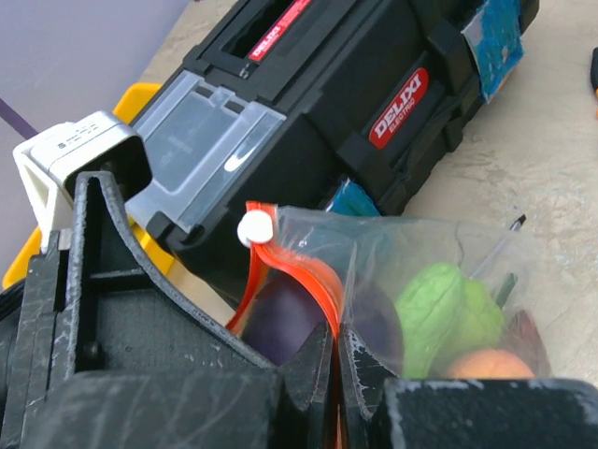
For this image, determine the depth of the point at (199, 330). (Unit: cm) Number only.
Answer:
14.1
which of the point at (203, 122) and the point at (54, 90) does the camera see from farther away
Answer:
point at (54, 90)
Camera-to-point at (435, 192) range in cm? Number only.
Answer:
43.0
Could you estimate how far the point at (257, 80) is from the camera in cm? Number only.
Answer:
31.0
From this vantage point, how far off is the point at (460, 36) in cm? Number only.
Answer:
31.0
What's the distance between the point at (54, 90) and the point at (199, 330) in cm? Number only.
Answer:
78.3
